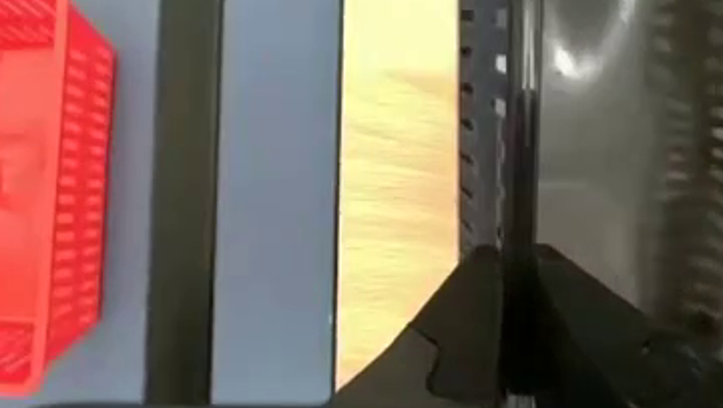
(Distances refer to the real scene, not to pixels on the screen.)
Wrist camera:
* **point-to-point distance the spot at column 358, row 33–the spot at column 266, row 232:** 99 millimetres
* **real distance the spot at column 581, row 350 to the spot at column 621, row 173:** 129 millimetres
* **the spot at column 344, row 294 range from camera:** 238 millimetres
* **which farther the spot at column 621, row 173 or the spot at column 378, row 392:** the spot at column 621, row 173
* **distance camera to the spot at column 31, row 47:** 310 millimetres
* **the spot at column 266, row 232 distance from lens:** 292 millimetres
